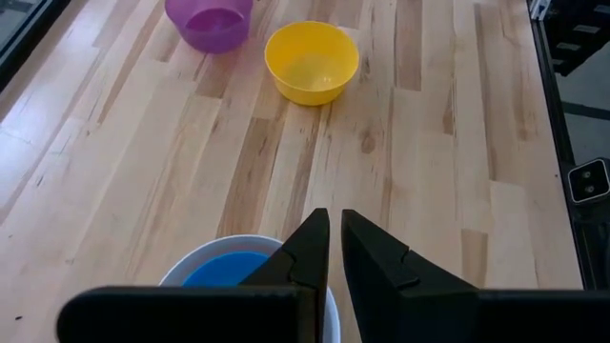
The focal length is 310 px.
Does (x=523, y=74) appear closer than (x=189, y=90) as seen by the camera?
No

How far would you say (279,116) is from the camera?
40.7 centimetres

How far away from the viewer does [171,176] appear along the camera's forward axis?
361mm

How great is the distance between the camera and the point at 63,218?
331 mm

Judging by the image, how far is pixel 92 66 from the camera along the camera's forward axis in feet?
1.382

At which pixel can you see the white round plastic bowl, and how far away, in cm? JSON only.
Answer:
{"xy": [332, 323], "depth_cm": 26.2}

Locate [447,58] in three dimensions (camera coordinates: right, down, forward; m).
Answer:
(0.216, -0.179, 0.474)

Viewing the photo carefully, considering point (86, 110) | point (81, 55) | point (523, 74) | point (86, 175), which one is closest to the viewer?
point (86, 175)

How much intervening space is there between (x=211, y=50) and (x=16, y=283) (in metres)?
0.350

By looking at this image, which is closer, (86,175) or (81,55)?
(86,175)

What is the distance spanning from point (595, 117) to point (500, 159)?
1495 millimetres

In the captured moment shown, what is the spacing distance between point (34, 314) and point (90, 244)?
74mm

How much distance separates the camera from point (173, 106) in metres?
0.403

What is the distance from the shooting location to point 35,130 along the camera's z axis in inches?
14.68

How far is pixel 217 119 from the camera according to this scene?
0.398m

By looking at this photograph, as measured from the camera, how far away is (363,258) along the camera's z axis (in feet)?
0.253

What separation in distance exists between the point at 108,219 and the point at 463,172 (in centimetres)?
42.2

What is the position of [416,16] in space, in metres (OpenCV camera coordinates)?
(0.182, -0.263, 0.510)
